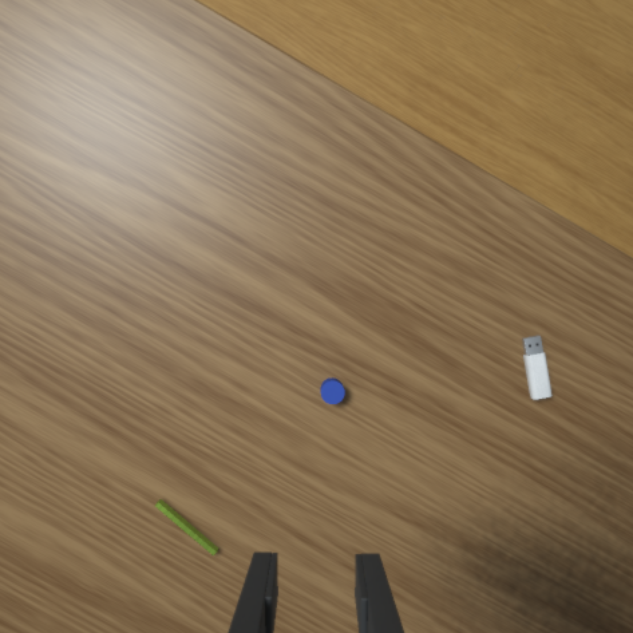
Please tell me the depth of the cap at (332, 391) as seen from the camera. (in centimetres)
40.6 cm
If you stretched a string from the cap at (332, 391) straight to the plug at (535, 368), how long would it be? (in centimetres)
14.3 cm
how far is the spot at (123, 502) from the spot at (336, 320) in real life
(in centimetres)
20.5 cm
